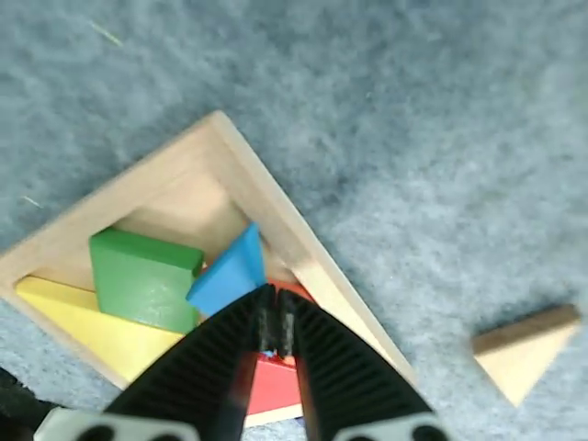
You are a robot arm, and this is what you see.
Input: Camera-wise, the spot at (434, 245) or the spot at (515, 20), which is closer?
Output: the spot at (515, 20)
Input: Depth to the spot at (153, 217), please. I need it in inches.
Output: roughly 5.2 inches
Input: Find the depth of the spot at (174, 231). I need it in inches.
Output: roughly 5.3 inches
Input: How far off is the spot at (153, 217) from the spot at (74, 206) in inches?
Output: roughly 0.9 inches
